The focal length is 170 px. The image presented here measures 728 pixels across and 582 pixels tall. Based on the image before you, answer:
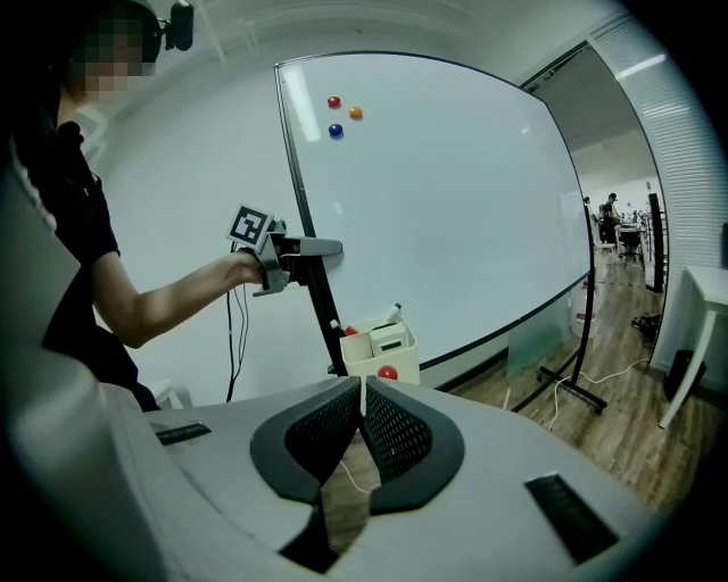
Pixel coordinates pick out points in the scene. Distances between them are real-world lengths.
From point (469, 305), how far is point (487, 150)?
1.295 ft

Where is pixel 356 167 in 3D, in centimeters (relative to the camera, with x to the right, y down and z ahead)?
(-1.5, -22.8, 28.8)

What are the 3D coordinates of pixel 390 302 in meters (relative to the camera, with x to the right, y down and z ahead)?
(0.050, 0.030, 0.324)

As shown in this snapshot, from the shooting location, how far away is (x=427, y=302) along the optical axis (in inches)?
13.10

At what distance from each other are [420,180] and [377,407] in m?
0.371

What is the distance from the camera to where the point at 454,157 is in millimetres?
305

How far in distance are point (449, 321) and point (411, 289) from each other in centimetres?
11.7

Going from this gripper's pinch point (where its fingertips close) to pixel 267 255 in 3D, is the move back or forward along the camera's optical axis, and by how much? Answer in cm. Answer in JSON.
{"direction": "forward", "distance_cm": 14.4}

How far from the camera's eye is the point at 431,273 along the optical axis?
32.8 cm

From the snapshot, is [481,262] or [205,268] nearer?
[205,268]

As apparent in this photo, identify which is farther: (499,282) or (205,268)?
(499,282)

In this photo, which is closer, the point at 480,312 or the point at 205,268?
the point at 205,268

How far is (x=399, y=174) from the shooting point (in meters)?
0.296

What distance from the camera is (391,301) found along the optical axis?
324 millimetres

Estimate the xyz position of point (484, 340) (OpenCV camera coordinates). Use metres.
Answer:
(0.290, 0.129, 0.359)

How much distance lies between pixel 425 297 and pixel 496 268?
0.199 m

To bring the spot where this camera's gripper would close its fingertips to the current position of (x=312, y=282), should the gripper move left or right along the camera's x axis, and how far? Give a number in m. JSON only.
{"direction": "left", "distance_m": 0.089}

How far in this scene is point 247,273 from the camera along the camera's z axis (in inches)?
10.30

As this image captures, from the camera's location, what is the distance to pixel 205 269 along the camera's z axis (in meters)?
0.227

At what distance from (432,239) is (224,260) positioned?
38.0 centimetres

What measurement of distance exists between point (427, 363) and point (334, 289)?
253mm

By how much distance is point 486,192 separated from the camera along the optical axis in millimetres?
322

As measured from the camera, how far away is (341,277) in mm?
311

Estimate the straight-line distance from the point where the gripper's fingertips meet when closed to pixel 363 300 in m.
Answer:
0.214

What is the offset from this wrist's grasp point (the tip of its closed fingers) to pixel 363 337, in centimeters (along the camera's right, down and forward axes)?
(0.5, 3.8, 20.0)
